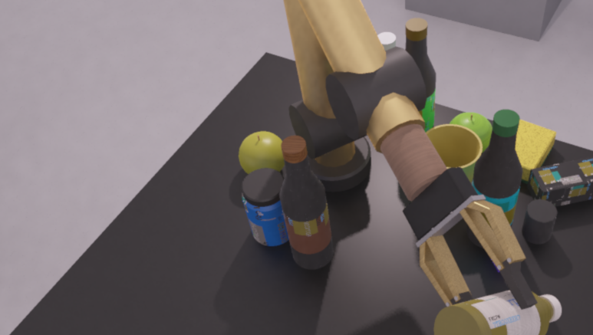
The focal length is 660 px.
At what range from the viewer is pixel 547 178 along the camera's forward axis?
951mm

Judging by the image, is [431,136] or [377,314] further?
[431,136]

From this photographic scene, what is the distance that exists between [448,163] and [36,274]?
1.452 meters

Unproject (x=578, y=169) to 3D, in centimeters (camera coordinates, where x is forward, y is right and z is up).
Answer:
(95.5, 40.7, -0.3)

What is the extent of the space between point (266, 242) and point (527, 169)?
0.400m

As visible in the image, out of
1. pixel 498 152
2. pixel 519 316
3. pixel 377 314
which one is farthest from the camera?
pixel 377 314

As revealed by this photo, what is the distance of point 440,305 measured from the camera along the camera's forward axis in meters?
0.887

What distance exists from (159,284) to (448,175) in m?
0.463

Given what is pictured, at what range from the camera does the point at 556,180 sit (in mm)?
948

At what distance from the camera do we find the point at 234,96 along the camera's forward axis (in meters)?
1.213

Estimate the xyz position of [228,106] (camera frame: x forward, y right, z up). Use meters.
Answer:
(1.196, -0.123, 0.109)

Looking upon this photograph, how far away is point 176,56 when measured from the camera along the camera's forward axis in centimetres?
261.2

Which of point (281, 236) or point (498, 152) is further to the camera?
point (281, 236)

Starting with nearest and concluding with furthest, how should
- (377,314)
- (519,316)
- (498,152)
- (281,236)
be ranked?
(519,316)
(498,152)
(377,314)
(281,236)

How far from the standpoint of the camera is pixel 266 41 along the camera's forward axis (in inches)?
102.63

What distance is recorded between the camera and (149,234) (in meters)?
1.027

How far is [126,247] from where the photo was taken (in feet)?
3.329

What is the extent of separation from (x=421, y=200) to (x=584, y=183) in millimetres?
316

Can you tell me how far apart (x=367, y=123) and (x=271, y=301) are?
0.294 m

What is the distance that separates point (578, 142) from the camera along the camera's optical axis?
6.819 ft

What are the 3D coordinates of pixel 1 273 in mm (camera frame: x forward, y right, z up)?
(2016, -897, -321)

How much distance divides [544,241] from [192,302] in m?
0.500
